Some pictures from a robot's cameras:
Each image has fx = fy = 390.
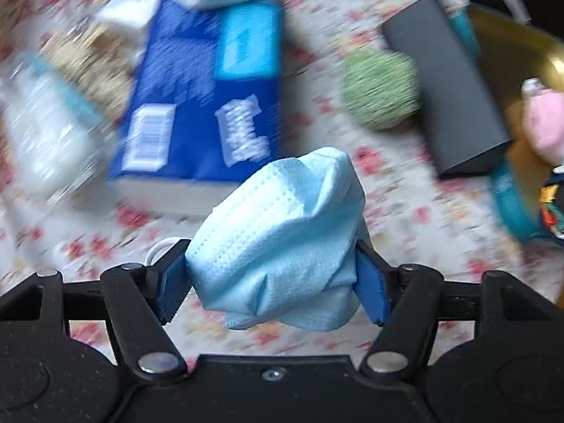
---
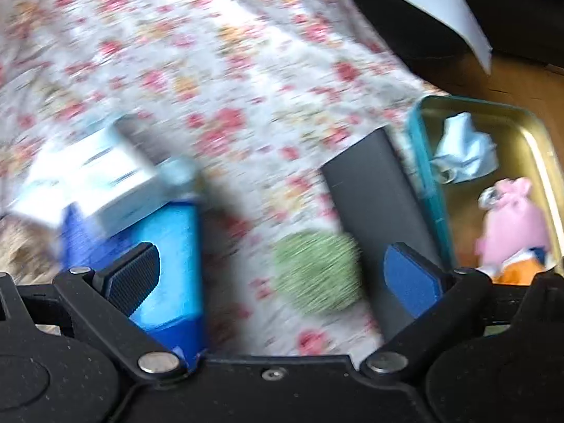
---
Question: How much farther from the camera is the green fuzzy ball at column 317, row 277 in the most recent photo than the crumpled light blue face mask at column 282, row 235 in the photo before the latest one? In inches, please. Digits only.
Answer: 5.0

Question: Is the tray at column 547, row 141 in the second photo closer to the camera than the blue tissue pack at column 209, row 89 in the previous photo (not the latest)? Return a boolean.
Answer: false

